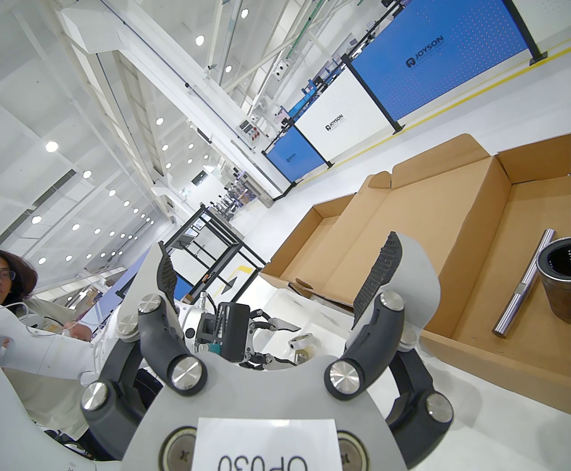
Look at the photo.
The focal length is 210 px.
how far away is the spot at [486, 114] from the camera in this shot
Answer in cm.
156.2 cm.

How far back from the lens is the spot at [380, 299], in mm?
79 mm.

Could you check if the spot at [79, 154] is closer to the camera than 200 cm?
No.

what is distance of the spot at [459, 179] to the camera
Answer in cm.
34.2 cm.

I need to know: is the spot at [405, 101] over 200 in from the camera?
No.

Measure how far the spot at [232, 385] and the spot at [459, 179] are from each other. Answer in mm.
451 mm.

